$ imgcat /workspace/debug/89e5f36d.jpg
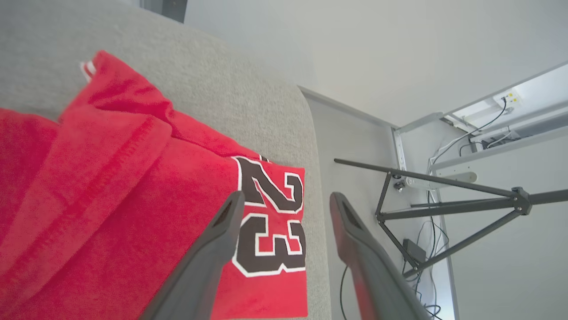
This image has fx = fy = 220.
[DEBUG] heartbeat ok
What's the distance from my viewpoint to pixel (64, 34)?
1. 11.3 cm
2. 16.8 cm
2. 16.8 cm

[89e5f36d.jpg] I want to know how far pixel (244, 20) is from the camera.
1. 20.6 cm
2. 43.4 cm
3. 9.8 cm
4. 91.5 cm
2. 43.4 cm

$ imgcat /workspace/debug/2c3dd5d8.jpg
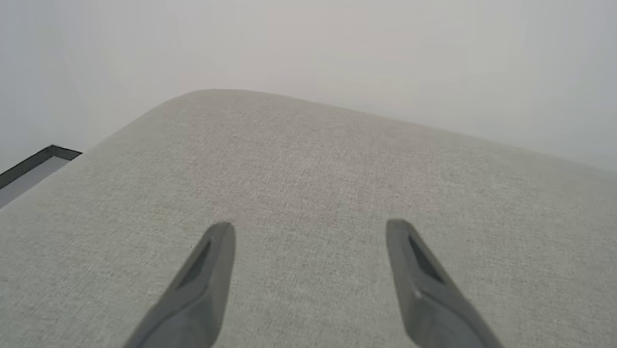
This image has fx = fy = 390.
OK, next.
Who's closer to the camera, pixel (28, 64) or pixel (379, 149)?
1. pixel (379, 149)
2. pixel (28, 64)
1. pixel (379, 149)

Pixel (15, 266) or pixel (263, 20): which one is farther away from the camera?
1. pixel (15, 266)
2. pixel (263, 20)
2. pixel (263, 20)

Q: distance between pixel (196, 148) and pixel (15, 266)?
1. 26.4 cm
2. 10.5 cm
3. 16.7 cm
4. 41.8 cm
3. 16.7 cm

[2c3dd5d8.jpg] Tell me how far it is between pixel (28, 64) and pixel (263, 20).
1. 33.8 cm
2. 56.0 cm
2. 56.0 cm

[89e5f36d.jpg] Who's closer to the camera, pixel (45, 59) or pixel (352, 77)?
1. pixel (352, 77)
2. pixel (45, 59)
2. pixel (45, 59)

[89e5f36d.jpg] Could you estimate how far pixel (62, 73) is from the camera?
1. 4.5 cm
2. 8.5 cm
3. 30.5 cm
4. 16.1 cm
4. 16.1 cm

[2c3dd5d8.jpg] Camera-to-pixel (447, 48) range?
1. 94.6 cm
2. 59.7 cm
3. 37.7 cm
2. 59.7 cm

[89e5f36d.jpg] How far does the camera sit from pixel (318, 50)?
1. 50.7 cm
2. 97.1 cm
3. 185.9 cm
1. 50.7 cm

